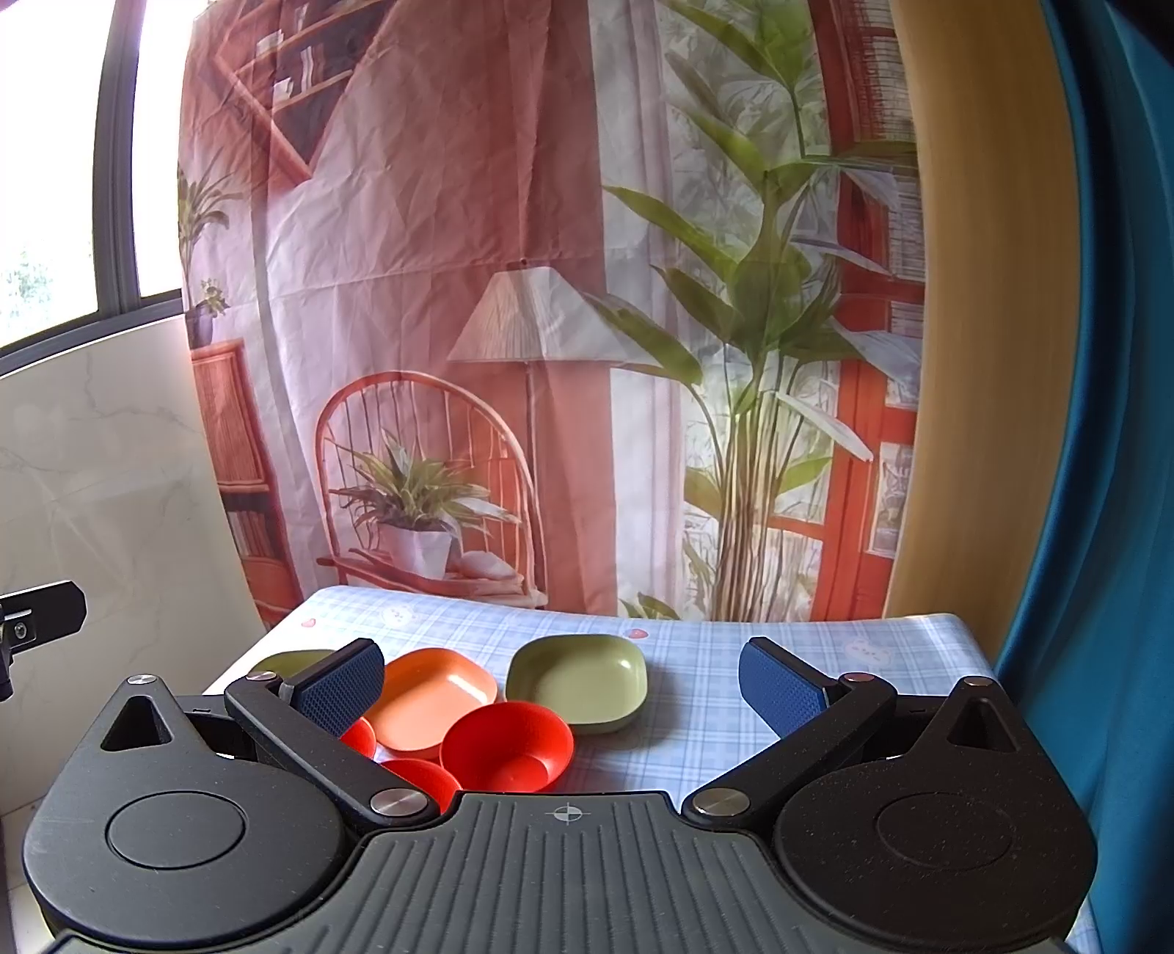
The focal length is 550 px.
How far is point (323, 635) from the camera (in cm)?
69.7
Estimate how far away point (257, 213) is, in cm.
72.6
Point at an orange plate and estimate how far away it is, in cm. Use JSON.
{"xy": [430, 687], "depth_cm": 59.3}
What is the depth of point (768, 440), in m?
0.638
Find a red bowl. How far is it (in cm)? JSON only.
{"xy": [507, 746], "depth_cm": 49.2}
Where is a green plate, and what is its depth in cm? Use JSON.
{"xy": [593, 680], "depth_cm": 59.3}
